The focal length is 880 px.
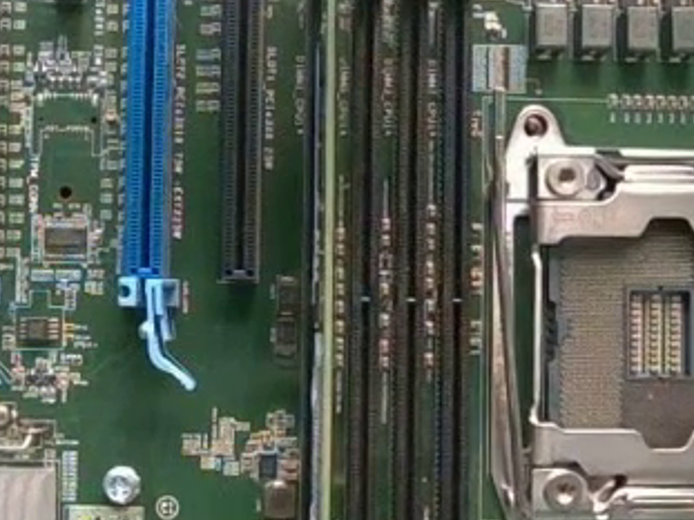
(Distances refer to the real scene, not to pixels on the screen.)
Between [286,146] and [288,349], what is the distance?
46 mm

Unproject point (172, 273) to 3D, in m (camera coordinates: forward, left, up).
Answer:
(0.198, 0.040, -0.003)

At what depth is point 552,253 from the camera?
20.2cm

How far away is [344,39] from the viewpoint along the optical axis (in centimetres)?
20.3

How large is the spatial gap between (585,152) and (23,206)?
0.421ft

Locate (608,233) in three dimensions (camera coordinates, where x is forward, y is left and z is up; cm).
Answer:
(19.9, -5.7, 0.6)

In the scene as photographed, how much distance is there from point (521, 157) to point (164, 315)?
88mm

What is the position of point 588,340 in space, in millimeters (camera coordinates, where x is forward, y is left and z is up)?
(202, -54, -18)

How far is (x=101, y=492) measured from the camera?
193 mm

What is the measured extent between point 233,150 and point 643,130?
95 millimetres

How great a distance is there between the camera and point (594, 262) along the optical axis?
0.666ft

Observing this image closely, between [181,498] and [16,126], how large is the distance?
93 mm

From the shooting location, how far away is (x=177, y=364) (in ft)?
0.643

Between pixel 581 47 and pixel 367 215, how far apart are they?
6.2 cm

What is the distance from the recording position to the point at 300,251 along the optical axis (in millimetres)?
200

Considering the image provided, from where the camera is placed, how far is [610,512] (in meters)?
0.198

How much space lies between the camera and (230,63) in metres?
0.196

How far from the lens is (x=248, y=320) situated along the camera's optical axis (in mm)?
198
